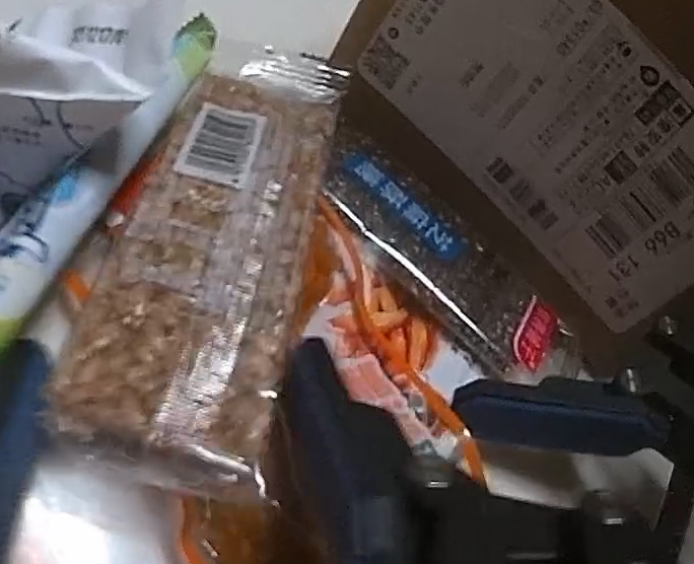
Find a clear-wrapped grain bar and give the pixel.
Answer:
[193, 278]

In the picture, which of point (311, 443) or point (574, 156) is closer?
point (311, 443)

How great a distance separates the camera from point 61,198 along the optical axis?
0.12 meters

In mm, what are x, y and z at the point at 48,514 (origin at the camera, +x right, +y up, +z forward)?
(-59, -51, 114)

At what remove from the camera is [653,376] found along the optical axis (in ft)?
0.52

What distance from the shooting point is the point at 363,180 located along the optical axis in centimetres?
18.7

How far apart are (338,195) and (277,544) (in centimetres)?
10.0

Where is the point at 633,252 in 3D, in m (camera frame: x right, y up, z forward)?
(0.093, 0.006, 0.185)

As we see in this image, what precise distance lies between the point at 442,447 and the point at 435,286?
0.154 feet

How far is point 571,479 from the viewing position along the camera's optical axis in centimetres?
19.1

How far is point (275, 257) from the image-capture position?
13.9 centimetres

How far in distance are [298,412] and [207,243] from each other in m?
0.05

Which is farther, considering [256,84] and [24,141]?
[256,84]

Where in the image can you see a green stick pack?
[20,278]

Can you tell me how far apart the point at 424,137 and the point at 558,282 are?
2.65 inches

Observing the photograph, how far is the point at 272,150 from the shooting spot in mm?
160

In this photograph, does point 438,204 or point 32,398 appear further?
point 438,204

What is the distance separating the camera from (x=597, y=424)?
0.494 ft

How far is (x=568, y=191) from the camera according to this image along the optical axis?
0.19 m
